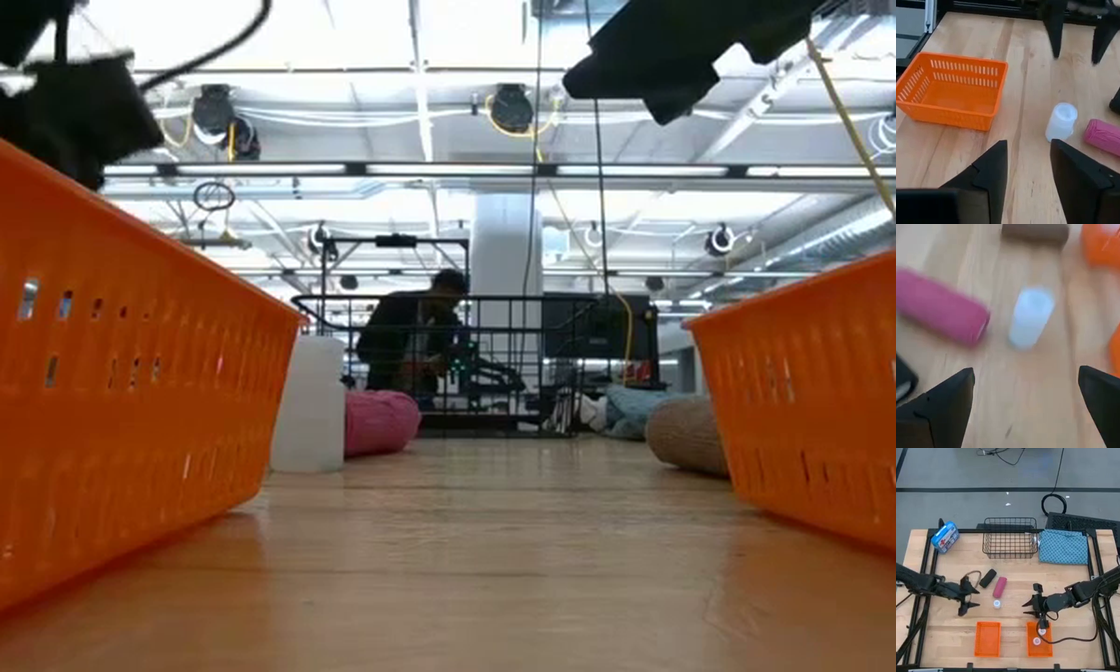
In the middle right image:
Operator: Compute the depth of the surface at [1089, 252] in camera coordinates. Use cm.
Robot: 30.7
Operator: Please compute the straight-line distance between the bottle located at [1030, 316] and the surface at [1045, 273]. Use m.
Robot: 0.144
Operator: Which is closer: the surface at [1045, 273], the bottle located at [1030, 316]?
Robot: bottle located at [1030, 316]
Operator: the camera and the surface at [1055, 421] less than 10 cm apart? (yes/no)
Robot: No.
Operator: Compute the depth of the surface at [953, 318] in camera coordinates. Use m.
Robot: 0.190
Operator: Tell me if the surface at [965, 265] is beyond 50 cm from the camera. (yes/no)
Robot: No.
